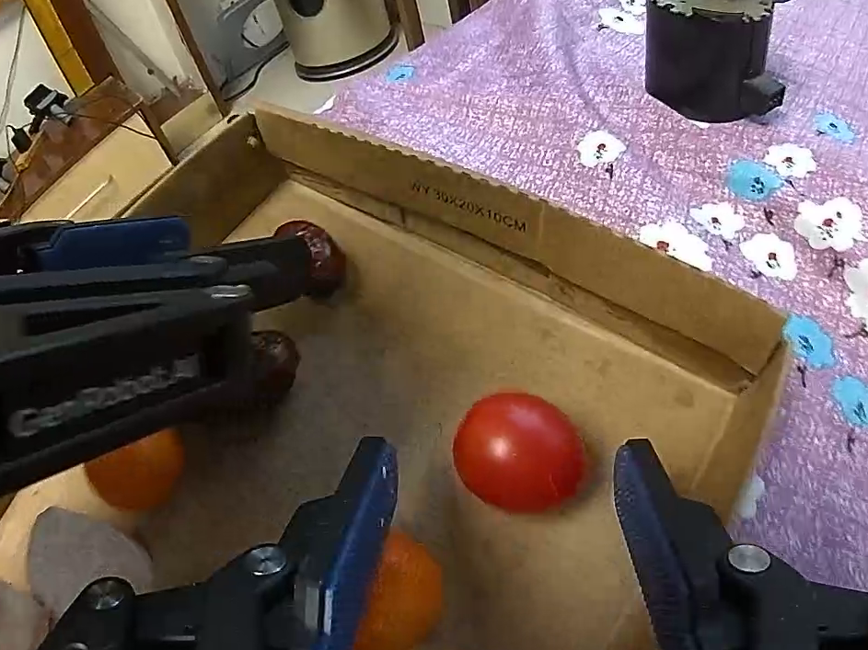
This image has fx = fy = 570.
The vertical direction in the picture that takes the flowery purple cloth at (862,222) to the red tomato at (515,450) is down.
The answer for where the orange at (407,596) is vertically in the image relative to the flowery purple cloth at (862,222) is down.
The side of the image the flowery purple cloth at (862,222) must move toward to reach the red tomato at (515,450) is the left.
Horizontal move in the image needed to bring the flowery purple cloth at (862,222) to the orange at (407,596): left.
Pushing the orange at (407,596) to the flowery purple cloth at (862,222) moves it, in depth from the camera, farther
